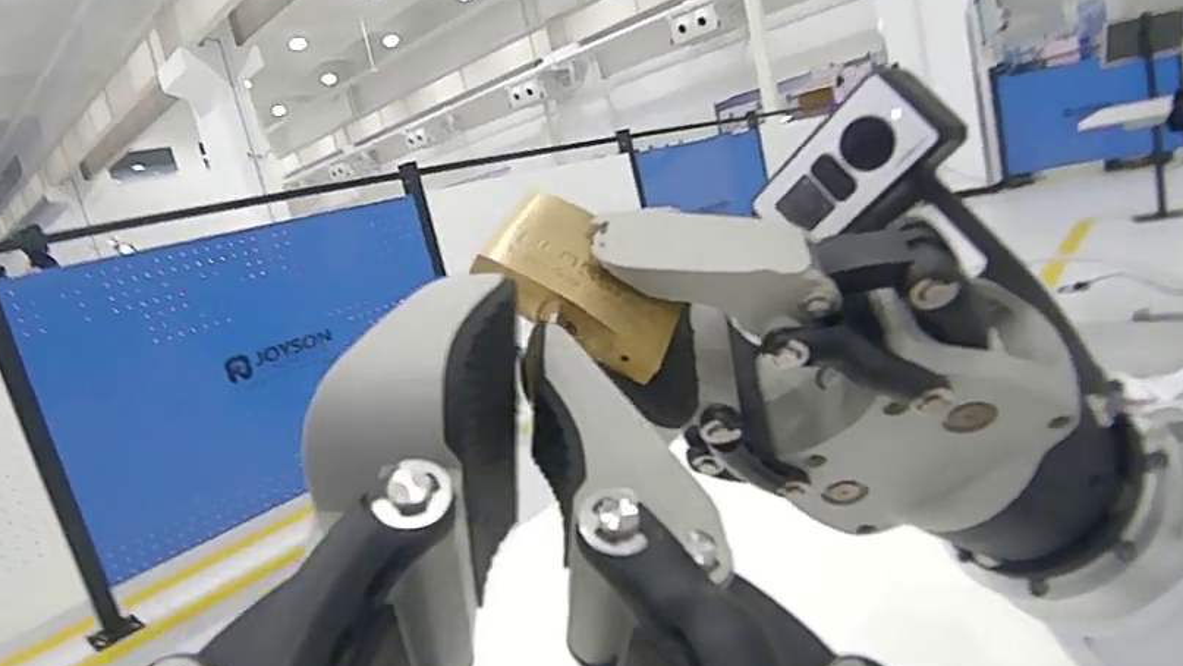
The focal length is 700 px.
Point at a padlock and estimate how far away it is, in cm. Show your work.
Pixel: (562, 272)
Endpoints: (507, 222), (666, 353)
Size in pixels = sqrt((666 - 507)^2 + (353 - 222)^2) = 206 px
Actual size: about 4.5 cm
Distance = focal length * actual size / size in pixels = 700 * 4.5 / 206 = 15.3 cm
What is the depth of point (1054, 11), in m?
4.866
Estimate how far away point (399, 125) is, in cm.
691.4
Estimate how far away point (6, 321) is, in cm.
182.9
